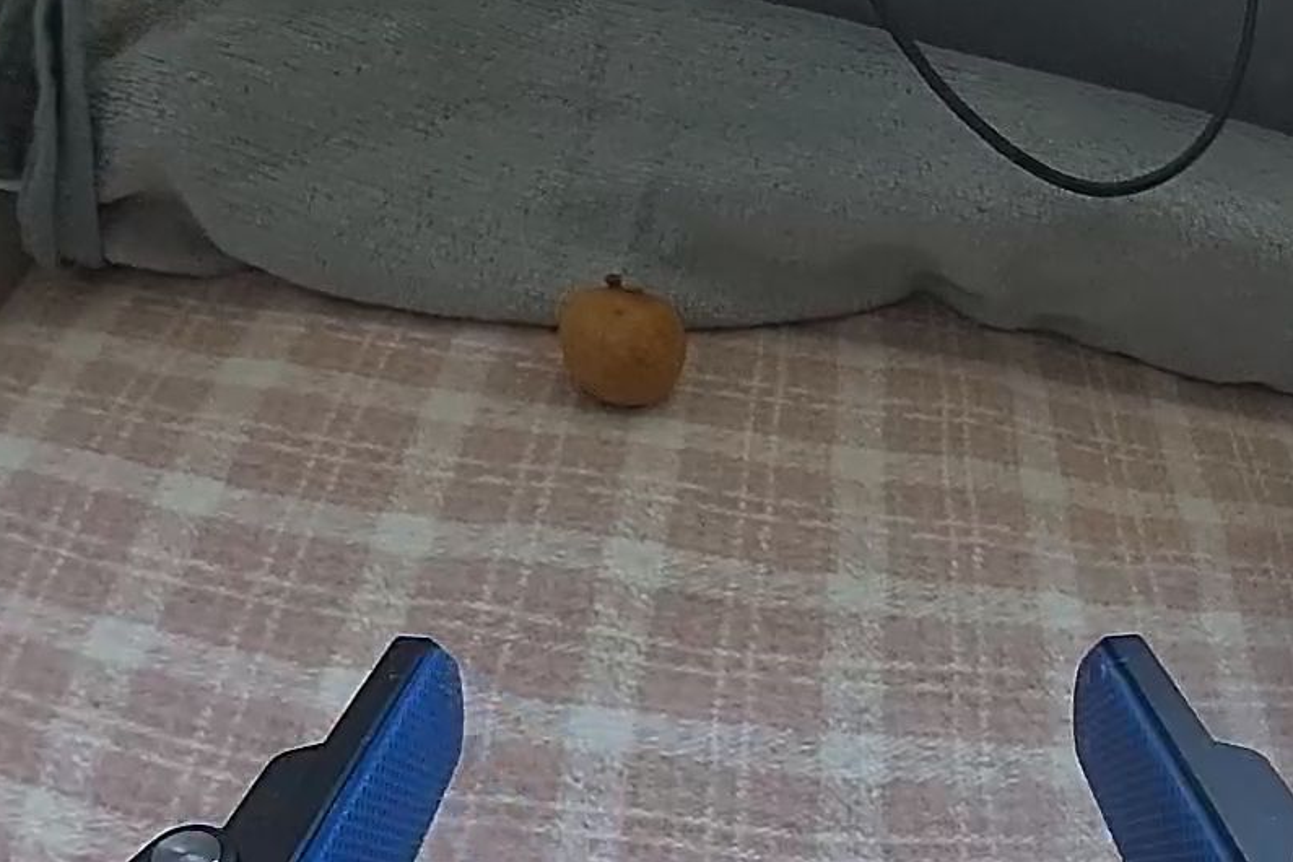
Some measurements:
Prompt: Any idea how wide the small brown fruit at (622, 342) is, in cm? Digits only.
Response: 3.1

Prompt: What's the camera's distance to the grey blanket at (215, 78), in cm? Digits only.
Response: 20.1

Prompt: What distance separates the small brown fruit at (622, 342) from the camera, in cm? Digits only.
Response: 22.3

